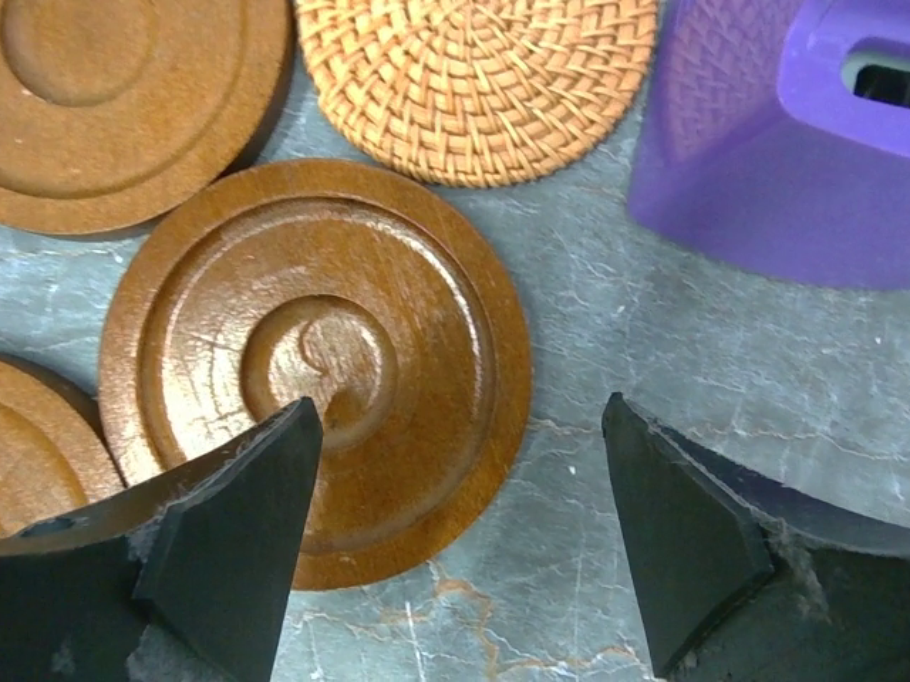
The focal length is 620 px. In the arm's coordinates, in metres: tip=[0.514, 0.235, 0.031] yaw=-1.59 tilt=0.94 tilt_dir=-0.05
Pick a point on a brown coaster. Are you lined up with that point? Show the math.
Brown coaster: pixel (317, 284)
Going straight down, the gripper lands at: (459, 409)
Error right in the picture: about -0.038 m
Error up in the picture: about 0.032 m
Picture right, in the arm's axes = (cos(yaw), sin(yaw)) = (cos(-1.59), sin(-1.59)) = (-0.019, -1.000)
Picture up, in the arm's axes = (-sin(yaw), cos(yaw)) = (1.000, -0.019)
Move = error right * picture right + error up * picture up = -0.038 * (-0.019, -1.000) + 0.032 * (1.000, -0.019) = (0.033, 0.037) m
Goal = tip + move = (0.514, 0.235) + (0.033, 0.037) = (0.547, 0.272) m
Length of the move = sqrt(0.033^2 + 0.037^2) = 0.050 m
Lined up (within 0.02 m)? 0.050 >= 0.02, so no
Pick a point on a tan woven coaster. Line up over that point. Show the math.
Tan woven coaster: pixel (477, 88)
Going straight down, the gripper lands at: (459, 409)
Error right in the picture: about 0.004 m
Error up in the picture: about 0.084 m
Picture right, in the arm's axes = (cos(yaw), sin(yaw)) = (cos(-1.59), sin(-1.59)) = (-0.019, -1.000)
Picture up, in the arm's axes = (-sin(yaw), cos(yaw)) = (1.000, -0.019)
Move = error right * picture right + error up * picture up = 0.004 * (-0.019, -1.000) + 0.084 * (1.000, -0.019) = (0.084, -0.006) m
Goal = tip + move = (0.514, 0.235) + (0.084, -0.006) = (0.598, 0.229) m
Length of the move = sqrt(0.084^2 + (-0.006)^2) = 0.084 m
Lined up to begin with (within 0.02 m)? 0.084 >= 0.02, so no
